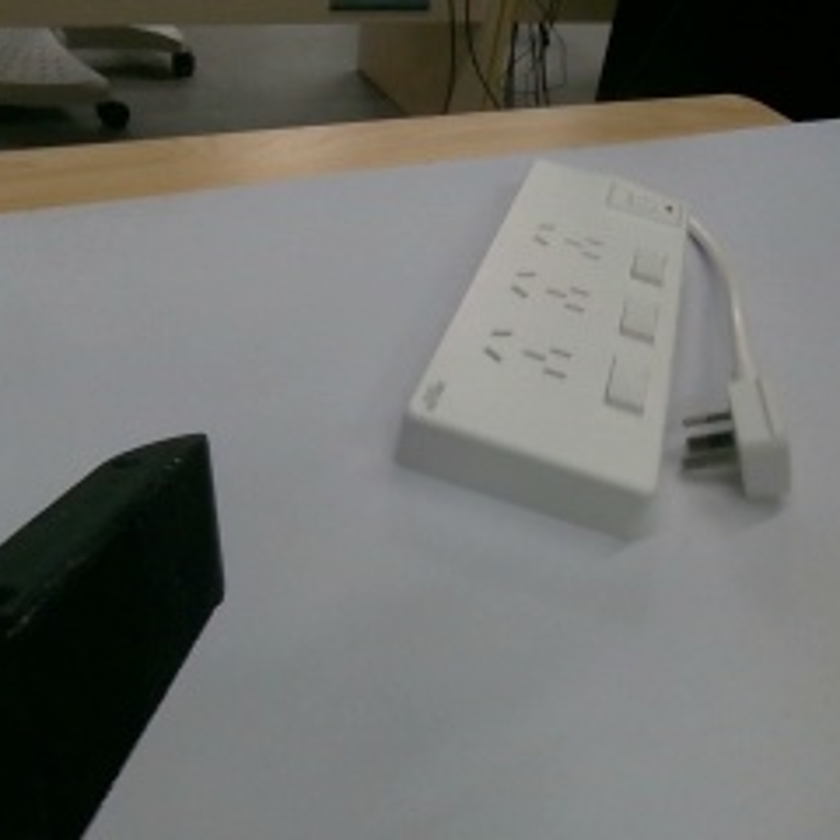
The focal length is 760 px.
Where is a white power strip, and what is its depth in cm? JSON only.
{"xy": [537, 407], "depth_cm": 25.9}
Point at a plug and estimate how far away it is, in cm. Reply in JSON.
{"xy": [754, 435], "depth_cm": 25.8}
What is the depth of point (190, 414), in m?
0.263
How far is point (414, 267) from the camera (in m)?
0.351
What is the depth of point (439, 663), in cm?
21.3
